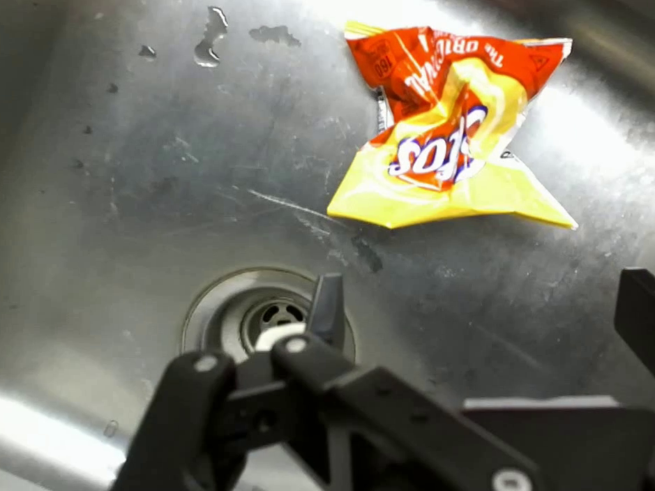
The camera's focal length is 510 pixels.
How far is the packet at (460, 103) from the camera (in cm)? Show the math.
Actual size: about 8.9 cm
Edge pixels: (451, 218), (466, 36)
Size in the image = sqrt((466 - 451)^2 + (218 - 36)^2) = 183 px
Depth = focal length * actual size / size in the image = 510 * 8.9 / 183 = 24.8 cm
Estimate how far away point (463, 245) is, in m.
0.32
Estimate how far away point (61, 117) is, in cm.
29.5
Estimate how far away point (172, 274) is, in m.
0.32
